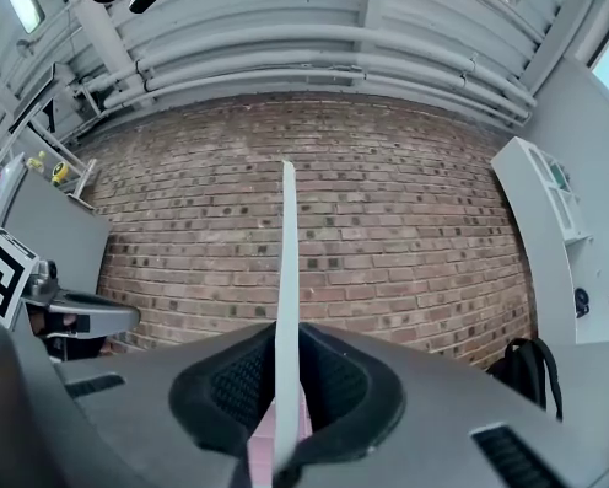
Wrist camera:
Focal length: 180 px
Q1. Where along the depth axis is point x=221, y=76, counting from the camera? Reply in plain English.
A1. 86.8 cm or so.

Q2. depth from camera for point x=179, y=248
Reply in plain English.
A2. 70.8 cm from the camera.

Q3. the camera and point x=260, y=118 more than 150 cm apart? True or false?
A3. False

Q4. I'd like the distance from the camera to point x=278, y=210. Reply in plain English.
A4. Estimated at 77.9 cm.

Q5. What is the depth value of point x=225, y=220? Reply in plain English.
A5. Depth: 75.5 cm.

